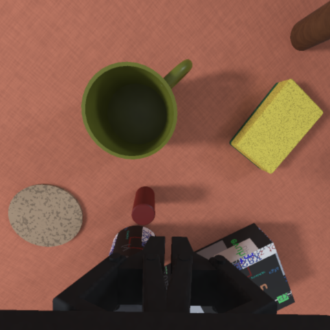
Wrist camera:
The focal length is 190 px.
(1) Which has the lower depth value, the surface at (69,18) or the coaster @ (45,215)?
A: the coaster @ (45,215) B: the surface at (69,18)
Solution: B
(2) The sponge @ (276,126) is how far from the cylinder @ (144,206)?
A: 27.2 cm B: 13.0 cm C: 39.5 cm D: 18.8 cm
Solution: D
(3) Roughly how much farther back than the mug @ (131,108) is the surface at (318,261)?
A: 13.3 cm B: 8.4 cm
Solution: B
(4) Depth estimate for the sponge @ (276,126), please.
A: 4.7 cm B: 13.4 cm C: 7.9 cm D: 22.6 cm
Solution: D
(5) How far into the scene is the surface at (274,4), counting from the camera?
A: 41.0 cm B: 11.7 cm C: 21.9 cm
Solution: C
